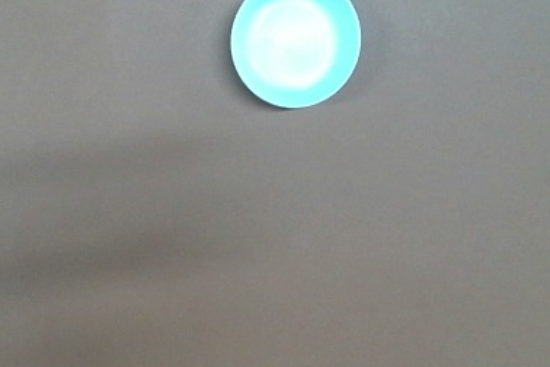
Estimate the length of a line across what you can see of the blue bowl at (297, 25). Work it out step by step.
Actual size ≈ 12.2 cm
Edge pixels: (232, 40), (360, 40)
Apparent size = 360 − 232 = 128 px
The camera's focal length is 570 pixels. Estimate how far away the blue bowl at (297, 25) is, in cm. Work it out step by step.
Distance = focal length × actual size / apparent size = 570 × 12.2 / 128 = 54.3 cm
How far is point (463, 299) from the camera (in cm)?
61.9
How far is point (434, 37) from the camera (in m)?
0.554
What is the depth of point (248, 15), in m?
0.541
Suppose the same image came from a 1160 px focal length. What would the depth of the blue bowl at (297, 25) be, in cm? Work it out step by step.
Distance = focal length × actual size / apparent size = 1160 × 12.2 / 128 = 110.6 cm
